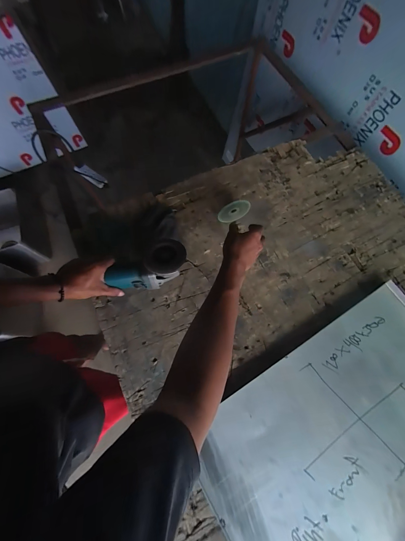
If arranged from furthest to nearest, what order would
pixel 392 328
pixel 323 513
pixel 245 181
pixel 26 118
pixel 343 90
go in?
pixel 26 118, pixel 343 90, pixel 245 181, pixel 392 328, pixel 323 513

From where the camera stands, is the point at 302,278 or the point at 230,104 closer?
the point at 302,278

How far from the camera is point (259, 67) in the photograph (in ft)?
3.298

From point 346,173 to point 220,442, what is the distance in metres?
0.803

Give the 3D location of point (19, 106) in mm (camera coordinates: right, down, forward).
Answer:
(-1064, -954, 1312)

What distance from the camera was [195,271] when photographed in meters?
0.601

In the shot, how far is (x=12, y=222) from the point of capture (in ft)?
4.945

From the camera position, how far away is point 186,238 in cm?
63.1

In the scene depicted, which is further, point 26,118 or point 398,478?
point 26,118

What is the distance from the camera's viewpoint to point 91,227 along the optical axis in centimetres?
64.5

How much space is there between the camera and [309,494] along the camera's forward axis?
446mm

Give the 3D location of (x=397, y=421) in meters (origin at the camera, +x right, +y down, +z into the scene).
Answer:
(0.428, 0.332, 0.497)

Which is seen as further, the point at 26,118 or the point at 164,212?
the point at 26,118

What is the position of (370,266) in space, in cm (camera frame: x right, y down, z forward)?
(44.9, -1.2, 60.3)

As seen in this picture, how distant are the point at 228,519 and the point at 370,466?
0.306 m

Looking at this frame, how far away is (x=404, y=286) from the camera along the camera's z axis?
0.588 m

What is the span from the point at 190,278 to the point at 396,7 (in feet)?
3.059

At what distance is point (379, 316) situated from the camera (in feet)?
1.816

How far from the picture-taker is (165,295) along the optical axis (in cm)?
57.5

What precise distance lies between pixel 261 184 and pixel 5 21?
1421 mm

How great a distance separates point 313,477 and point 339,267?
472 millimetres

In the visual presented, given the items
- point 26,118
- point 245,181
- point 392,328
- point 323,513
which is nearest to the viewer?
point 323,513

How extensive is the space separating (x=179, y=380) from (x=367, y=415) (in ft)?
1.563
